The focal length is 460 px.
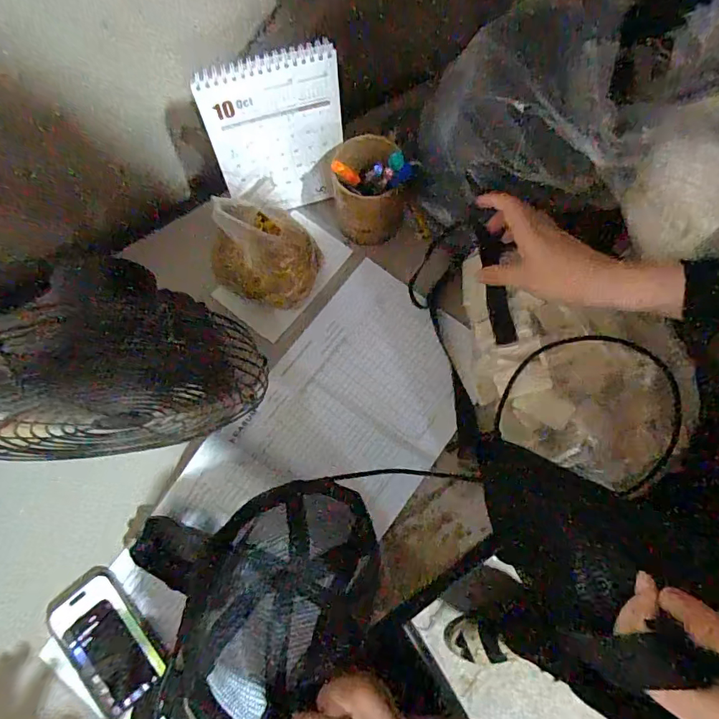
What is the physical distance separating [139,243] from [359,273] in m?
0.273

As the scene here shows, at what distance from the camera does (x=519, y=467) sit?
0.509 m

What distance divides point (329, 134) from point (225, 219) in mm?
162

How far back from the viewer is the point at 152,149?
0.561 metres

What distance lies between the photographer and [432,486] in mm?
513

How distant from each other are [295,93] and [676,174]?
0.364 meters

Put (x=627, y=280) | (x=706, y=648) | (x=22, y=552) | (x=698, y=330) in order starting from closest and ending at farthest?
(x=706, y=648), (x=627, y=280), (x=698, y=330), (x=22, y=552)

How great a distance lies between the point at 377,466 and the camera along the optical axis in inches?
20.20

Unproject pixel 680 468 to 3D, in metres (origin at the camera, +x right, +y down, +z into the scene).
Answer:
(0.308, 0.104, 0.445)

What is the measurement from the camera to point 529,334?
502mm

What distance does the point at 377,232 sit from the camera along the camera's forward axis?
0.566 m

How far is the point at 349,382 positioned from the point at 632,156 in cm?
35.2

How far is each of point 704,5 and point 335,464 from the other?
535 millimetres

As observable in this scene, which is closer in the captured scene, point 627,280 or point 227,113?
point 627,280

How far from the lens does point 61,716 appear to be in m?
0.462

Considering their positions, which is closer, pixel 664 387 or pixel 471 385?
pixel 664 387

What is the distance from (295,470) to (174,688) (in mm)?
211

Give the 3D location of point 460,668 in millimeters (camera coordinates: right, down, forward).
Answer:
(249, 766, 1151)

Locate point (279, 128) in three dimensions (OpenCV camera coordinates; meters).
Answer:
(-0.086, -0.249, 0.499)

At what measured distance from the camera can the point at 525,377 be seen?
0.502 m

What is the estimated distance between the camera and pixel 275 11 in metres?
0.510

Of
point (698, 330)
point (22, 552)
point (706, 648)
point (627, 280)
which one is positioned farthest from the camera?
point (22, 552)

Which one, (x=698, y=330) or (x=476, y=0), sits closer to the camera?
(x=698, y=330)
